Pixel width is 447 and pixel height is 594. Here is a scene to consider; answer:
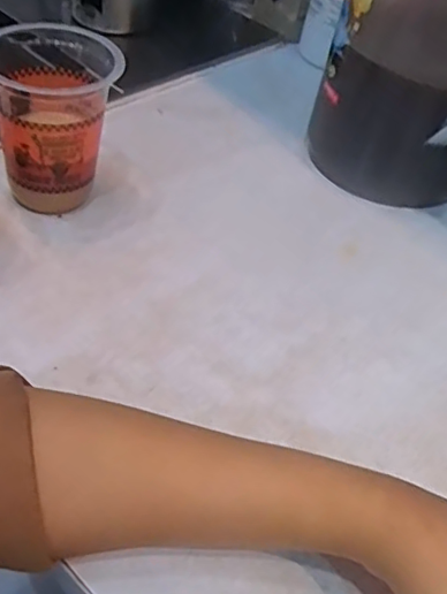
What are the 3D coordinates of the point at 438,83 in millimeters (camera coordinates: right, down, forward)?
(153, -154, 505)

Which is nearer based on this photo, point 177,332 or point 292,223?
point 177,332

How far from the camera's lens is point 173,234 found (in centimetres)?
48.1

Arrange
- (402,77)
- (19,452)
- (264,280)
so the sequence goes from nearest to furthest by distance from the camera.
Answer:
1. (19,452)
2. (264,280)
3. (402,77)

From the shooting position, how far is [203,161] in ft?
1.815

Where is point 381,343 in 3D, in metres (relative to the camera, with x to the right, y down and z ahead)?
(0.101, 0.031, 0.438)

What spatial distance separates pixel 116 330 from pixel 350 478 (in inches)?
7.12

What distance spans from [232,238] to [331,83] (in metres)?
0.149

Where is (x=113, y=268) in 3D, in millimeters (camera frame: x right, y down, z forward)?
(-75, -19, 442)

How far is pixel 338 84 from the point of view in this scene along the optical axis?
0.530m

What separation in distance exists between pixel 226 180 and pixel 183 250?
0.098 m

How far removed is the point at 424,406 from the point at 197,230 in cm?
20.0

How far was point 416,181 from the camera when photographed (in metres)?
0.551

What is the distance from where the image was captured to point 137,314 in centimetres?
41.6

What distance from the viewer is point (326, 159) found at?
0.575 m

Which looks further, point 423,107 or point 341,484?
point 423,107

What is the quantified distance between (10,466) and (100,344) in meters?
0.143

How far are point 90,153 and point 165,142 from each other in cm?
12.6

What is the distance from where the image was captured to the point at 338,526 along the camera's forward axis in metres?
0.269

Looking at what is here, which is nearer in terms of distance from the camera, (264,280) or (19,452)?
(19,452)

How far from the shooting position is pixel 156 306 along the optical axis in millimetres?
423

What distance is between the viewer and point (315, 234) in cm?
51.5

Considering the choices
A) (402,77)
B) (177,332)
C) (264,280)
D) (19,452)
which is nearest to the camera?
(19,452)
